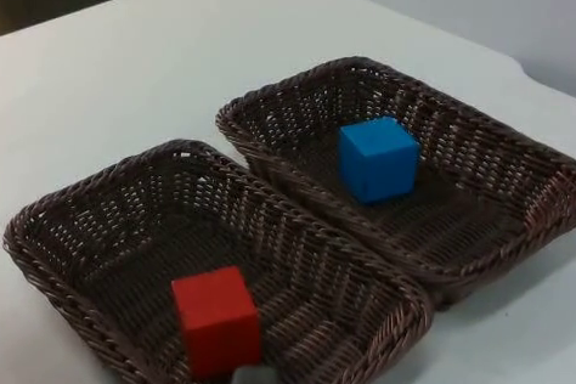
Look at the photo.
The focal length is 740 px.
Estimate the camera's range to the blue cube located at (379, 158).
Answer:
About 61.3 cm.
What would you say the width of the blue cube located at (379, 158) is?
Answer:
Approximately 7.0 cm.
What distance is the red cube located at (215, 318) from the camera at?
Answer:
I'd say 48.1 cm.
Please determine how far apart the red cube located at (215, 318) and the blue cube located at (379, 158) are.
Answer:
It's about 21.8 cm.
